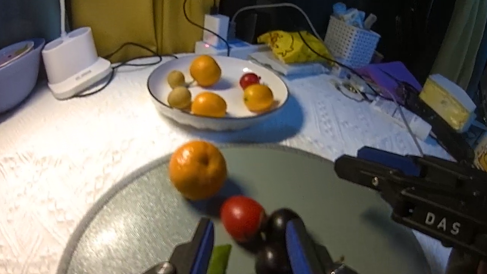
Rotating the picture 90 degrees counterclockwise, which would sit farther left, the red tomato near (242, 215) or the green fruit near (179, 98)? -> The green fruit.
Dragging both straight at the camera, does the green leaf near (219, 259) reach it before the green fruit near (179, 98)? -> Yes.
